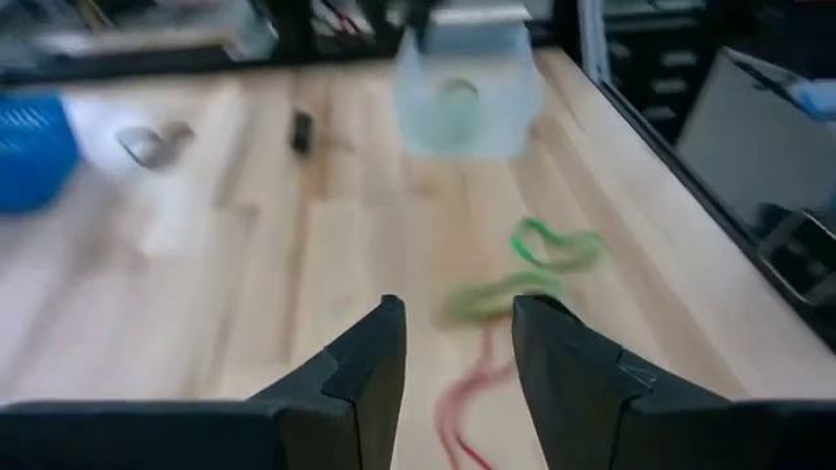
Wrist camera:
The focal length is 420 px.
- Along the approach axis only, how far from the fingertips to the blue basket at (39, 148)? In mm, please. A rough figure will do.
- roughly 260 millimeters
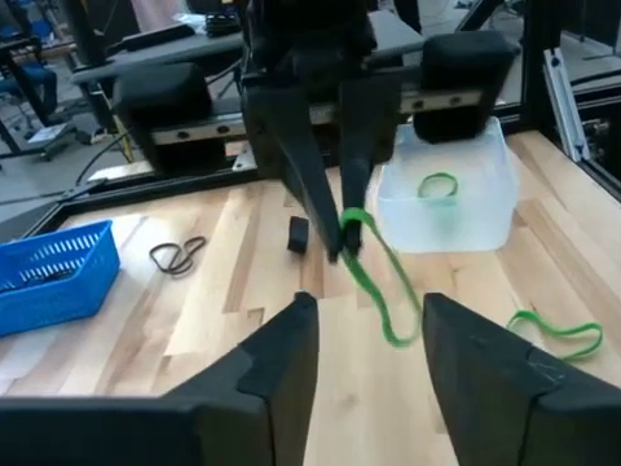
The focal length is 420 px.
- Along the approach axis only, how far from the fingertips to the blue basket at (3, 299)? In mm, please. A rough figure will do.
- roughly 255 millimeters
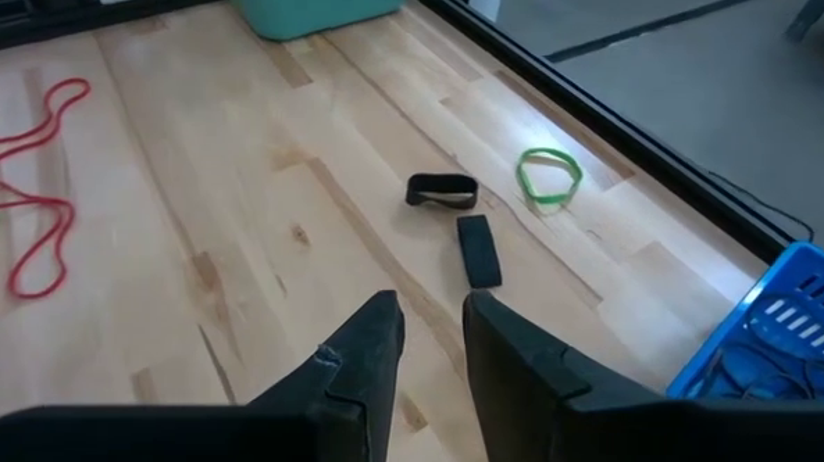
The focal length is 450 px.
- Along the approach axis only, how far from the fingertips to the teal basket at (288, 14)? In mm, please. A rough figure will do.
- roughly 406 millimeters
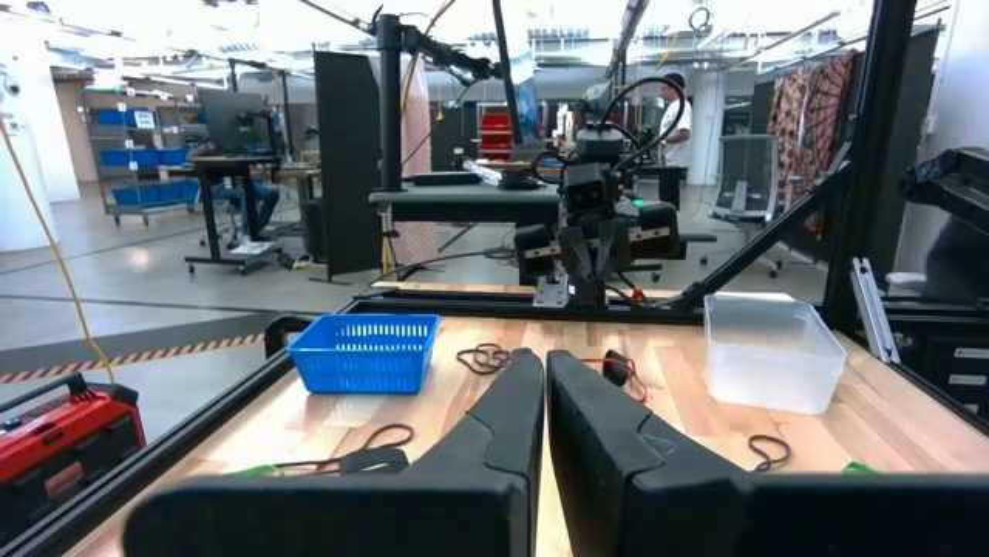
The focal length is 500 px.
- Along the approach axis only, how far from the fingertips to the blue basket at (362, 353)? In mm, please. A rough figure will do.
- roughly 372 millimeters
